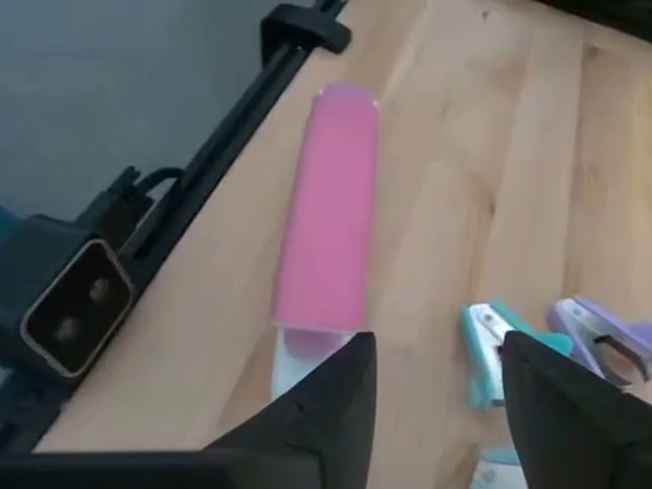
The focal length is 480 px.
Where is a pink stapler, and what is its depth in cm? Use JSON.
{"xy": [325, 208], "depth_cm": 17.3}
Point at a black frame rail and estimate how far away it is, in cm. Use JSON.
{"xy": [211, 163], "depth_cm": 26.4}
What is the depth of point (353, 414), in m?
0.070
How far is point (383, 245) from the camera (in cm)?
25.7
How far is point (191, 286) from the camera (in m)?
0.223
